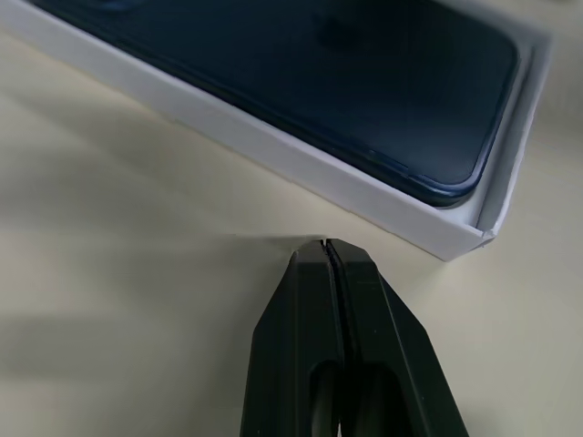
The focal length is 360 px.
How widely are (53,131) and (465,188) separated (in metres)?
0.123

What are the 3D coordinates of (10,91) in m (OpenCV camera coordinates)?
(-0.089, -0.041, 0.112)

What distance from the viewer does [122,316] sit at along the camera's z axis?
9.0 centimetres

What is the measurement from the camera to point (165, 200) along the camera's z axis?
103 millimetres

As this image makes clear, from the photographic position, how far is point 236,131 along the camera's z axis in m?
0.103

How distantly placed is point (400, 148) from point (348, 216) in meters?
0.024

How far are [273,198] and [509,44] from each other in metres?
0.109

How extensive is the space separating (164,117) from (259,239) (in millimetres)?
51

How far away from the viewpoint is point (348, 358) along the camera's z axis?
6.1 centimetres

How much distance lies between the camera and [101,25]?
10.5 cm

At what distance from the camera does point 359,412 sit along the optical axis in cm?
6.0

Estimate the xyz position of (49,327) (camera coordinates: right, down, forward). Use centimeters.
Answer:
(-5.9, 2.6, 8.7)

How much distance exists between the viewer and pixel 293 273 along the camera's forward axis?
7.5 centimetres

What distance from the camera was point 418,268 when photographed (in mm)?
103

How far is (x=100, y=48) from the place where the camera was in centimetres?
10.3

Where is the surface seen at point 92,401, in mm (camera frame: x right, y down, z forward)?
(-46, 42, 81)

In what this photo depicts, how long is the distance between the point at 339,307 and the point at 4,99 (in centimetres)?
12.1

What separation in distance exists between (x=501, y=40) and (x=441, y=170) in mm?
73
